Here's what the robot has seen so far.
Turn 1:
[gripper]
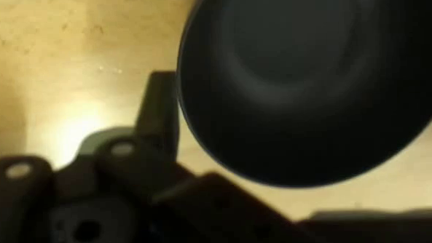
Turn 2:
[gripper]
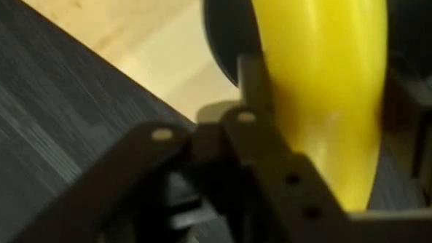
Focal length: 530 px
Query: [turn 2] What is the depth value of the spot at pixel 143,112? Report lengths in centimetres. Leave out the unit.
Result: 137.3
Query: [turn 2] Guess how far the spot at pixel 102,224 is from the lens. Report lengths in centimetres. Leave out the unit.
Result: 9.2
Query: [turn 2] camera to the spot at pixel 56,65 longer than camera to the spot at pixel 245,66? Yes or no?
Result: yes
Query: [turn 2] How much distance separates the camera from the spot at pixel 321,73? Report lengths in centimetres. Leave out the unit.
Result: 14.1
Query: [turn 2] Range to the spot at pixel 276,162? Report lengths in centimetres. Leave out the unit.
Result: 10.1
